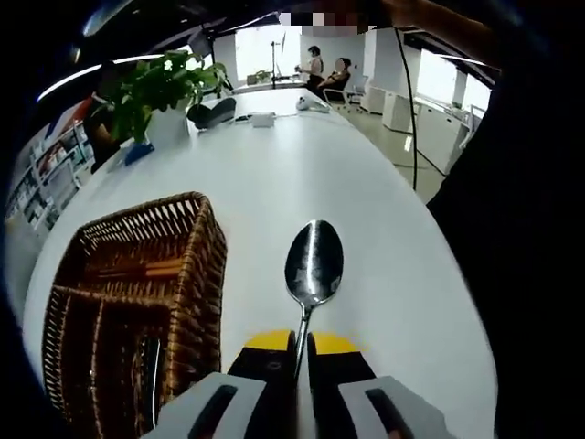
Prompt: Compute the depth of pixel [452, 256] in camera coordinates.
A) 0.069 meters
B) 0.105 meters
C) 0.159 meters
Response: C

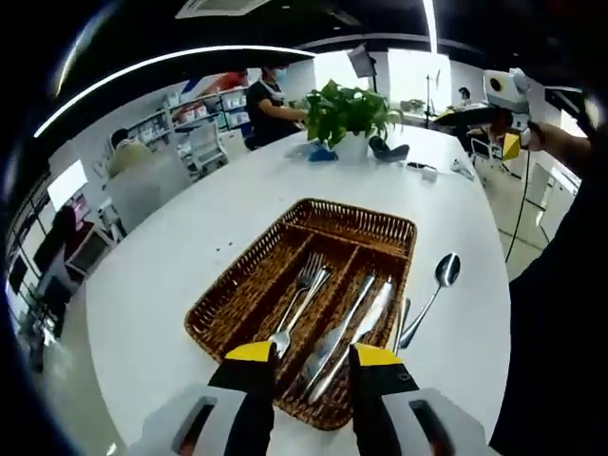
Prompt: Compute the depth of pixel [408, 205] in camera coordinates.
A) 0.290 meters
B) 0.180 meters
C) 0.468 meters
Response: C

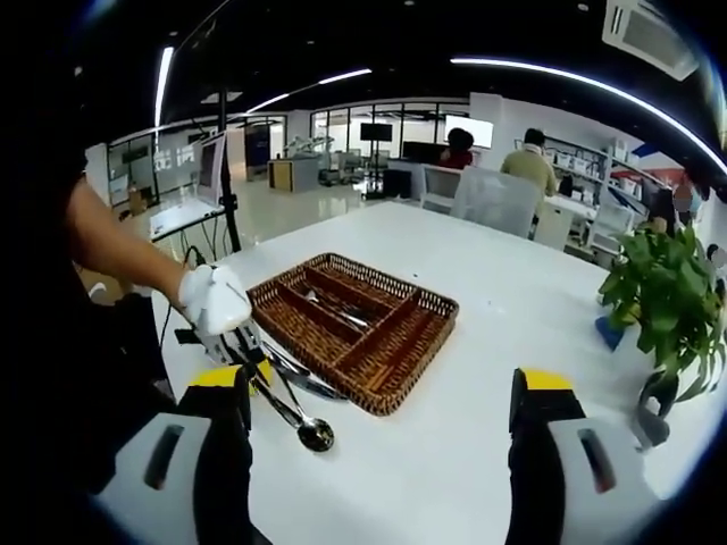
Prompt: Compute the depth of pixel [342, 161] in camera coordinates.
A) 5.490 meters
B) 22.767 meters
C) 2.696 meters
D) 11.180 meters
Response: A

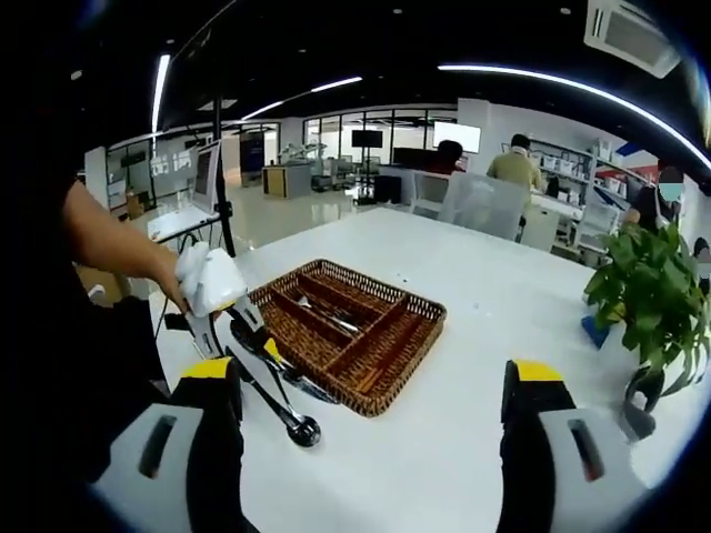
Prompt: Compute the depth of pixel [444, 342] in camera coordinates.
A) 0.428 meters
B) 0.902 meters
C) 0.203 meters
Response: A

